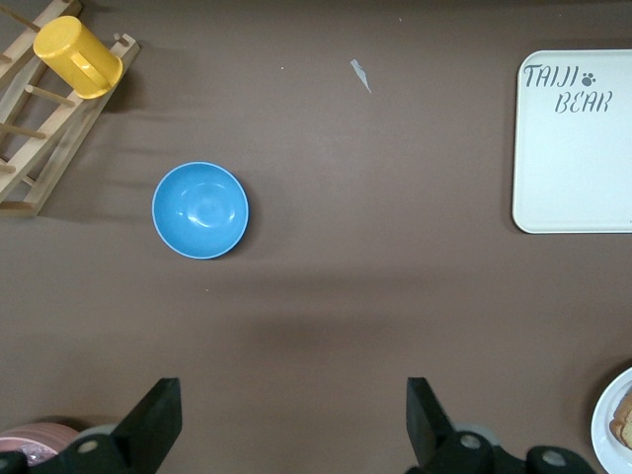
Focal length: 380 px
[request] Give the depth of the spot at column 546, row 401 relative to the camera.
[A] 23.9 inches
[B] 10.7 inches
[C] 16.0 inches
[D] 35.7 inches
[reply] [A]
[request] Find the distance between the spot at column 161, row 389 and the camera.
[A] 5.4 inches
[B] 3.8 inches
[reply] [A]
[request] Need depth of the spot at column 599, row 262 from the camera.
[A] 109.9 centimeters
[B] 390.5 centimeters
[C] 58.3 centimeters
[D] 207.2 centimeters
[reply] [C]
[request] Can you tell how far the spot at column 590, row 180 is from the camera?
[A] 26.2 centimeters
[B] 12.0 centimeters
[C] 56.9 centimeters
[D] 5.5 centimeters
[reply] [C]
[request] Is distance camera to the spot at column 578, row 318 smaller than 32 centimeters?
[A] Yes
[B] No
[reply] [B]
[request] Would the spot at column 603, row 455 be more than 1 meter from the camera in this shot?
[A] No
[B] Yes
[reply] [A]
